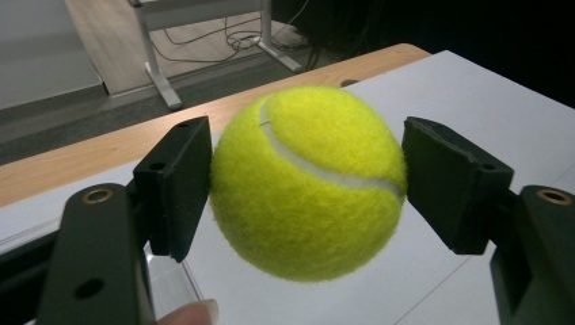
Who's closer to the camera, the tennis ball at pixel column 309, row 183 or point column 434, row 113? Reply in plain English.
=> Depth-wise, of the tennis ball at pixel column 309, row 183 and point column 434, row 113, the nearer is the tennis ball at pixel column 309, row 183.
What distance is point column 400, row 138 from the camera at? Reply in plain English.
=> Seen from the camera, point column 400, row 138 lies at a depth of 40.9 centimeters.
How far does the camera sit from point column 454, row 117? Reply in plain English.
=> Looking through the camera, point column 454, row 117 is about 45.8 centimeters away.
What depth would a depth sensor at the camera report for point column 464, row 104? Reply in plain English.
=> Point column 464, row 104 sits 48.5 centimeters from the camera.
Could you tell me how far apart the tennis ball at pixel column 309, row 183 and point column 289, row 27 really are? Reply in plain English.
=> Point column 289, row 27 lies at a distance from the tennis ball at pixel column 309, row 183 of about 254.4 centimeters.
